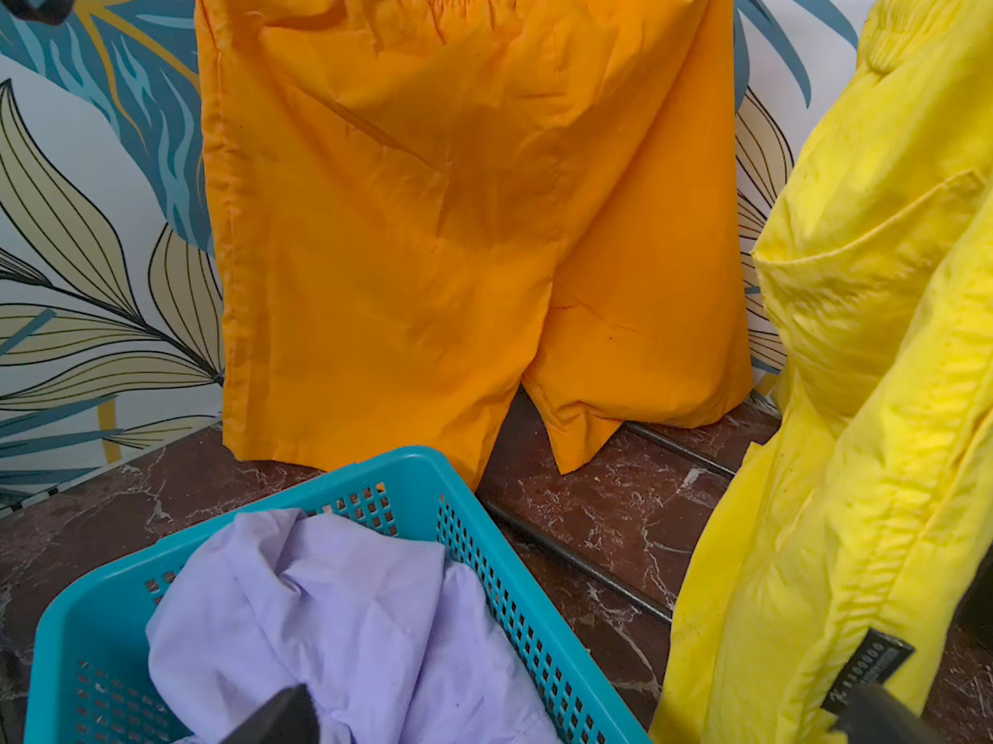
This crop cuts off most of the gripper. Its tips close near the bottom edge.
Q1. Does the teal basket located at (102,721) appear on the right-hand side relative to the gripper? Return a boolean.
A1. false

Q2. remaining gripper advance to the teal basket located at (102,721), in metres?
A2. The teal basket located at (102,721): 0.138 m.

